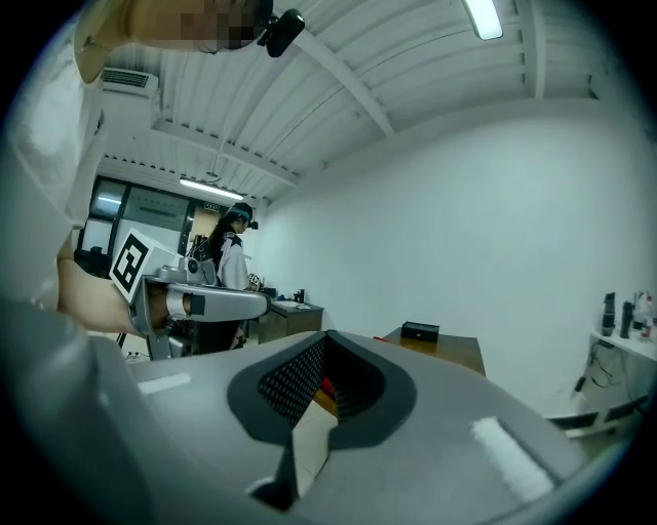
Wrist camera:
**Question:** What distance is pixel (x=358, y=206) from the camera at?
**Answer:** 1605 mm

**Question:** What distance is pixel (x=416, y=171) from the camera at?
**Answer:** 1182 mm

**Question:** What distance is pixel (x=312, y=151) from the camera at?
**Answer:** 1991 mm

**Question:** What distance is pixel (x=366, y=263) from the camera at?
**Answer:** 1453 mm

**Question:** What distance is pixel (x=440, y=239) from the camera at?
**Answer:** 1013 mm

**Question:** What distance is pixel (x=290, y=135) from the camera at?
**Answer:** 1712 mm

